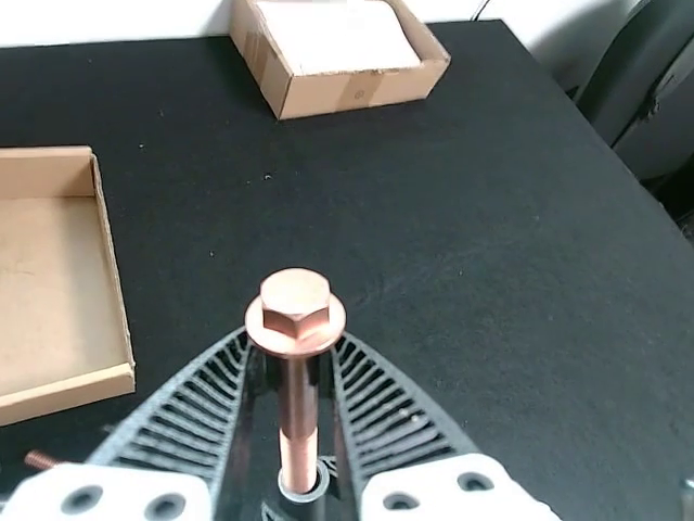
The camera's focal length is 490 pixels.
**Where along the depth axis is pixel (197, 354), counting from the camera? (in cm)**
About 31.9cm from the camera.

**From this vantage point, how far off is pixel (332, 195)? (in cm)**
Close to 42.7cm.

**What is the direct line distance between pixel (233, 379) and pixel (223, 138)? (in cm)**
My estimate is 35.1cm.

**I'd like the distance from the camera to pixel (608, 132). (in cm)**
The depth is 83.6cm.

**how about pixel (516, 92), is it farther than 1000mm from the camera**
no

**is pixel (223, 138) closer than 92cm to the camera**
yes

